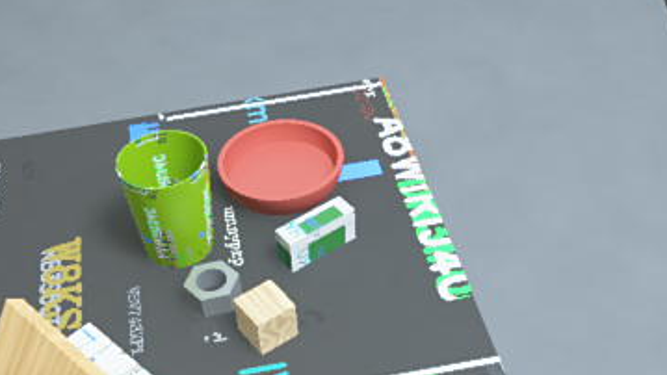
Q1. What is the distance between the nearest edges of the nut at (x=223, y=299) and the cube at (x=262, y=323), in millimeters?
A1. About 15mm

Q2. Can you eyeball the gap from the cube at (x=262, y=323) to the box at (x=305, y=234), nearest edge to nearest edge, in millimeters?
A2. About 34mm

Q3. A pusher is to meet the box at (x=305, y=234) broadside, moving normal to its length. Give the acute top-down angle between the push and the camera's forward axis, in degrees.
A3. About 37°

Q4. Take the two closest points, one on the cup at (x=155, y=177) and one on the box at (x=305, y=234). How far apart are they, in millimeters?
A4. About 47mm

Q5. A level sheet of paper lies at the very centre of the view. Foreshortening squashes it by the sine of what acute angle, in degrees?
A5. About 41°

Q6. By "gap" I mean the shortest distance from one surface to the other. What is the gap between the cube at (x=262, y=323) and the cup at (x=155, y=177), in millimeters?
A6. About 67mm

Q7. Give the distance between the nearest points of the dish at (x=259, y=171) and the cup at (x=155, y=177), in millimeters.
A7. About 24mm

